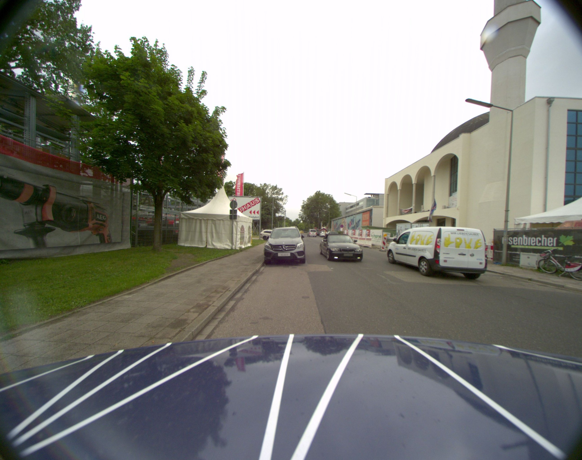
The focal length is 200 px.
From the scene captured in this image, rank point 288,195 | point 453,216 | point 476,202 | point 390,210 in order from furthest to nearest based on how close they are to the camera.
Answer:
point 288,195 > point 390,210 > point 453,216 > point 476,202

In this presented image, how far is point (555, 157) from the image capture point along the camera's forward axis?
48.8 ft

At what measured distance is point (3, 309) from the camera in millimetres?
3680

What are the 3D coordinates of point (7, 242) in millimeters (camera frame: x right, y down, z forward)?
(-8787, 320, 6309)

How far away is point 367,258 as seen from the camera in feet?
40.7

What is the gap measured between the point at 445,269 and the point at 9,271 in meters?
12.9

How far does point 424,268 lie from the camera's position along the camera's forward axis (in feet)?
23.6

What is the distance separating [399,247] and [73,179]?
13.8m

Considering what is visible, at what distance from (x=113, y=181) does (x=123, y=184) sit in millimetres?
1049

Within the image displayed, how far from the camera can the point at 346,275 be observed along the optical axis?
298 inches

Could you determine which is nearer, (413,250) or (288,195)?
(413,250)

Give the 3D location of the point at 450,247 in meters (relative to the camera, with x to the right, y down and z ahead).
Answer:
(4.78, 0.46, 6.16)

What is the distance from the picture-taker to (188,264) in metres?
8.56

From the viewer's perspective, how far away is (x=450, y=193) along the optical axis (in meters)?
24.9

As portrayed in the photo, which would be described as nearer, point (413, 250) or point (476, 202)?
point (413, 250)

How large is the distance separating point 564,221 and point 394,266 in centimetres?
1083

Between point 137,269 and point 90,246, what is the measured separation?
161 inches

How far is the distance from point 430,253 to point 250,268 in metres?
6.73

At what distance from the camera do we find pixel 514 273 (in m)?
9.37

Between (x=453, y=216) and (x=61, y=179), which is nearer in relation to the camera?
(x=61, y=179)

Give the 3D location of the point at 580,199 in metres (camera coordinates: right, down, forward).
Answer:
(16.97, -1.93, 12.02)

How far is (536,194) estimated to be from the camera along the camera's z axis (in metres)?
14.9

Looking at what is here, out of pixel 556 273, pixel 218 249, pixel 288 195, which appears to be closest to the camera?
pixel 556 273
